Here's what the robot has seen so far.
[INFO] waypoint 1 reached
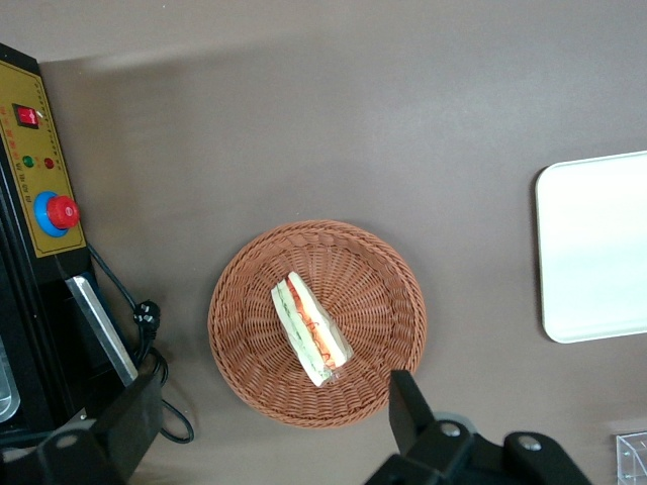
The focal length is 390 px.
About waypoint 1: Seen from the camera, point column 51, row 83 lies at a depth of 52.8 centimeters.
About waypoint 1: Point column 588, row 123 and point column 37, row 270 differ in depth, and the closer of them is point column 37, row 270.
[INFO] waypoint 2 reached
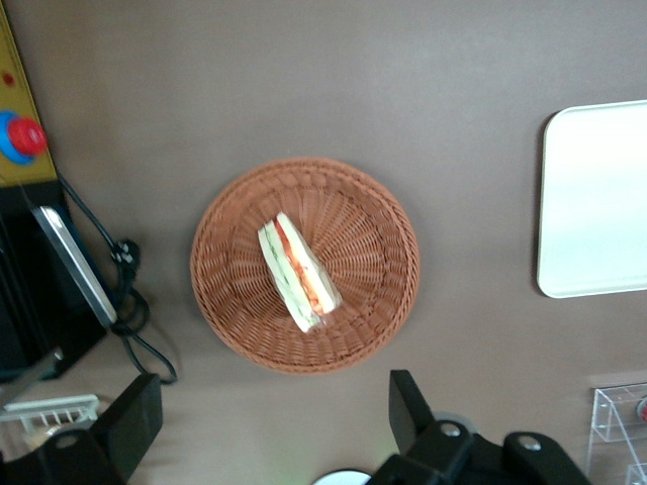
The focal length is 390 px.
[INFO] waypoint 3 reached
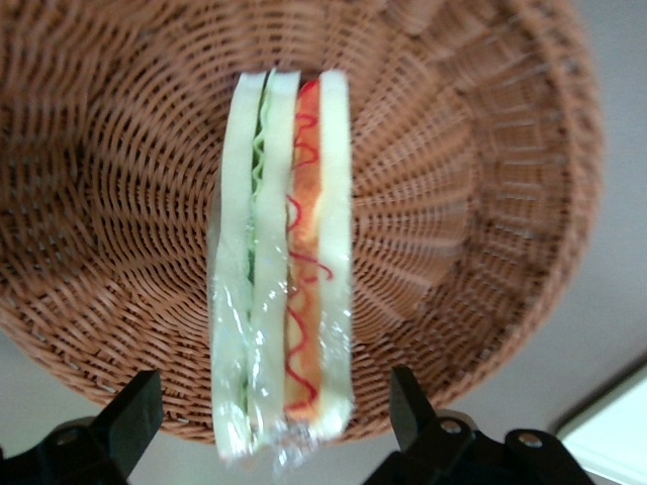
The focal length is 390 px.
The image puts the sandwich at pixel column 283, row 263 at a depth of 14.7 centimeters.
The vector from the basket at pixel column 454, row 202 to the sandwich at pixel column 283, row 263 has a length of 12.1 centimeters.
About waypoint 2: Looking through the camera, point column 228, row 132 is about 50.6 centimeters away.
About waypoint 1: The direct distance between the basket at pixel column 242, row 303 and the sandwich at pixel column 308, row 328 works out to 12.3 centimeters.
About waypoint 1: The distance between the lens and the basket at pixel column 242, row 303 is 56.3 centimeters.
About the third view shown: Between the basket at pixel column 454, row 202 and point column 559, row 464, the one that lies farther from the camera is the basket at pixel column 454, row 202.
